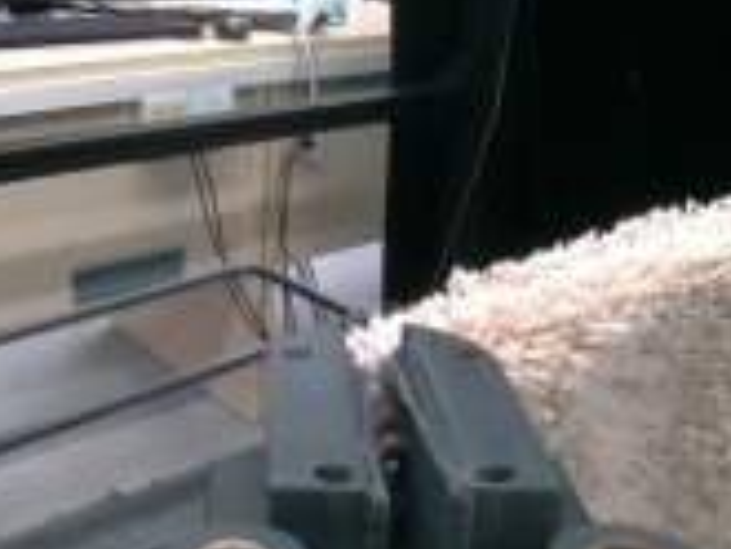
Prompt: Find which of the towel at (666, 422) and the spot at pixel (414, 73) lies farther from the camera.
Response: It would be the spot at pixel (414, 73).

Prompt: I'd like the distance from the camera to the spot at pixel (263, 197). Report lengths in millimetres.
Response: Roughly 1694 mm from the viewpoint.

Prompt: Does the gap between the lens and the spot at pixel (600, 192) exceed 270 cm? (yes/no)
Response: no

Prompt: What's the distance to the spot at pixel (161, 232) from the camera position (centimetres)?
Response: The depth is 161.1 cm.

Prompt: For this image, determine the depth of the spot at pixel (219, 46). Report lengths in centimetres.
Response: Looks like 156.6 cm.

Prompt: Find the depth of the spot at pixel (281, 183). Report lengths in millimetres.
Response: Roughly 1700 mm from the viewpoint.

